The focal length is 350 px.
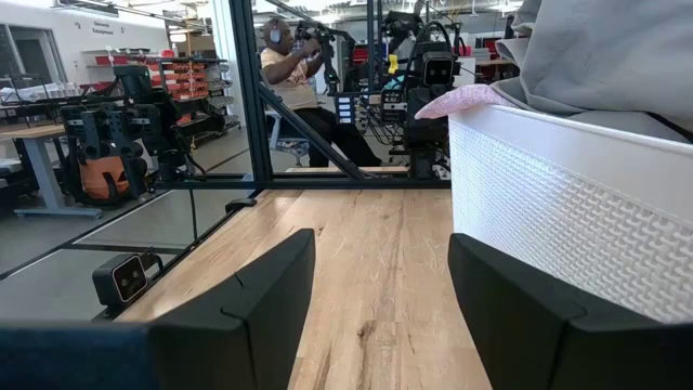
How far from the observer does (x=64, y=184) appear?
3077 millimetres

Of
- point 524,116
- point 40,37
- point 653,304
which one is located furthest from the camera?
point 40,37

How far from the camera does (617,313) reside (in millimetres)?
60

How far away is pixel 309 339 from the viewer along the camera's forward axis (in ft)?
1.164

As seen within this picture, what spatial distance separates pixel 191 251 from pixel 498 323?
55.4 centimetres

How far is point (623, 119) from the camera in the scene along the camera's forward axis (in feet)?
0.653

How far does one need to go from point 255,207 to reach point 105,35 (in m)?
5.431

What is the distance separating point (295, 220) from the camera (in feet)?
2.159

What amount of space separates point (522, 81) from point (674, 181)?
12.9 cm

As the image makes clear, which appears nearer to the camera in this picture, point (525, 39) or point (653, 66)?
point (653, 66)

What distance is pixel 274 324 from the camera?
0.244 ft

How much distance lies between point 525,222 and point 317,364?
221mm

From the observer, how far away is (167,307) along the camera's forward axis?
41.2cm

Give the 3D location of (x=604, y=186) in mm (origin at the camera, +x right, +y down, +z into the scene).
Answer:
(115, -4, 155)

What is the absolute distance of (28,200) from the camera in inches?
125.49

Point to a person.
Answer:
(284,65)

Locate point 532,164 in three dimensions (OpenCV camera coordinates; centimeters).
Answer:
(10.9, -1.9, 20.4)

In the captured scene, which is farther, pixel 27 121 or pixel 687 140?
pixel 27 121
